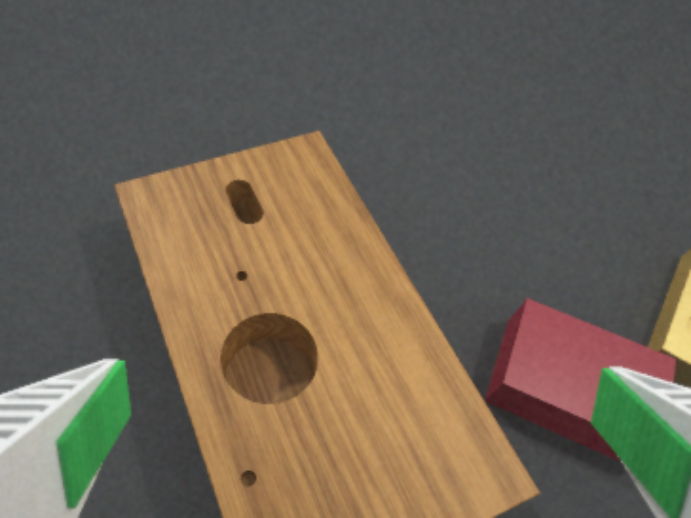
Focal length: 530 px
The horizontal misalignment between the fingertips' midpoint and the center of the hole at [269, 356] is 55 millimeters.
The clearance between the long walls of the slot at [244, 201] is 14 millimeters.
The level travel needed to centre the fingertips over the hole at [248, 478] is 29 millimeters.
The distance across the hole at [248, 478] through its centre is 6 millimeters.
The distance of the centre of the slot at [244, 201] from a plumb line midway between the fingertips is 141 millimeters.
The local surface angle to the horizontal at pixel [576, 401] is 1 degree.
